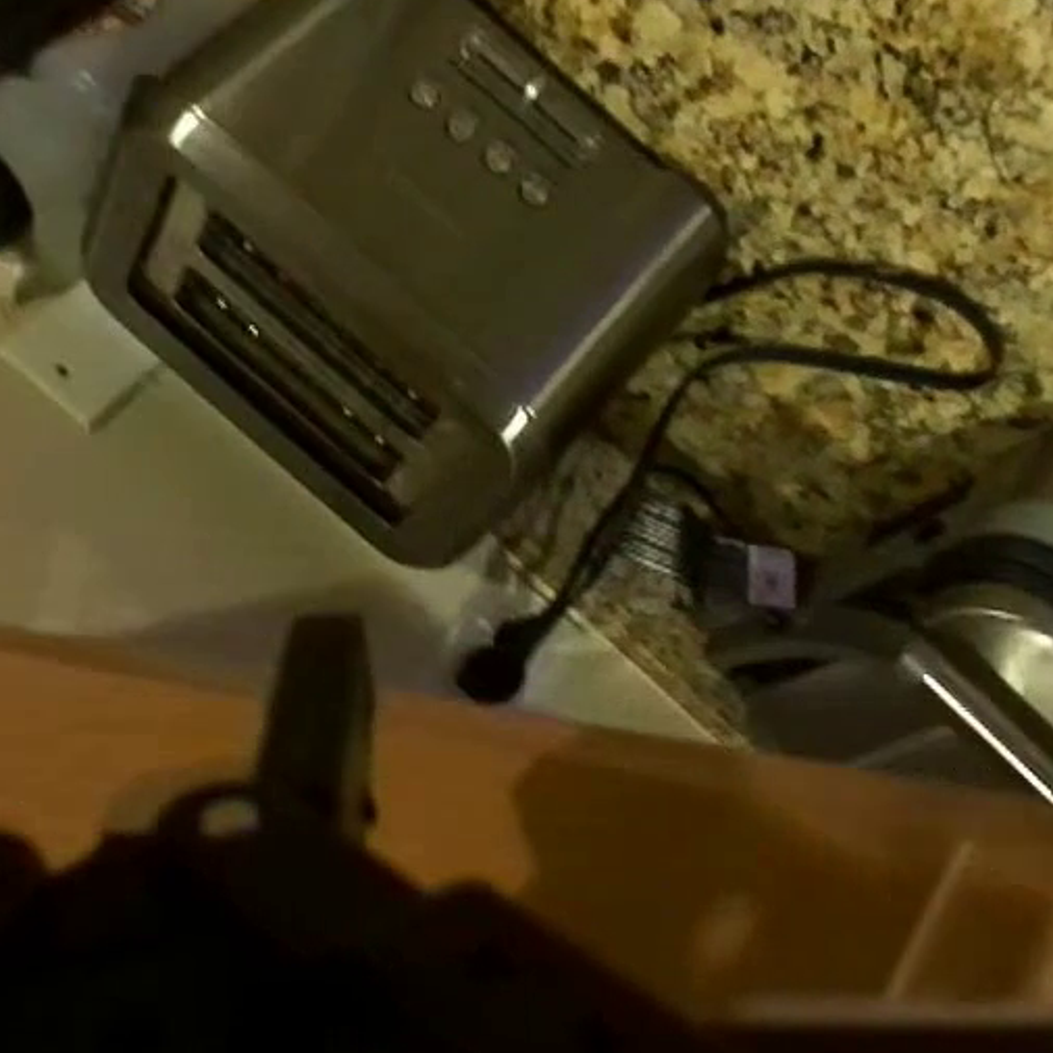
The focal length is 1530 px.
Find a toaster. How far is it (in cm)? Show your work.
Position in the image: (402, 252)
Opposite edges: (188, 59), (590, 415)
Size in the image = √((590 - 188)² + (415 - 59)²) = 537 px
Actual size ≈ 24.8 cm
Depth = focal length · actual size / size in the image = 1530 · 24.8 / 537 = 70.7 cm
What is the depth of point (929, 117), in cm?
69.7
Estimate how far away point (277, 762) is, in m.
0.128
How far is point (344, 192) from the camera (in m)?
0.696
